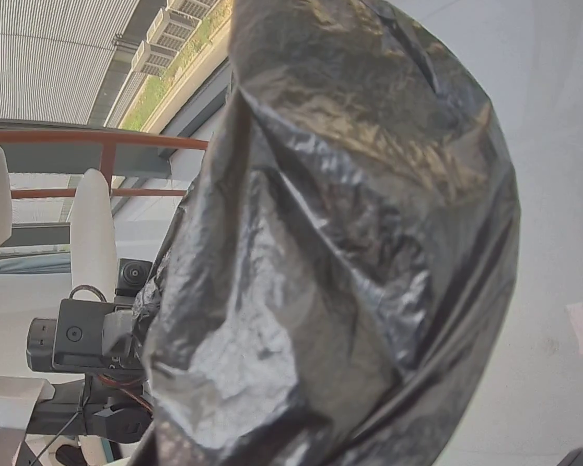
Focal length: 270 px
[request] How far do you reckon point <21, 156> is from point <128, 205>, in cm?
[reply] It comes to 81.3cm.
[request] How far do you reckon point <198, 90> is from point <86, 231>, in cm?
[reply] It comes to 60.6cm.
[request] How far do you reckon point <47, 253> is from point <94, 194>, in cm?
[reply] It comes to 253.6cm.
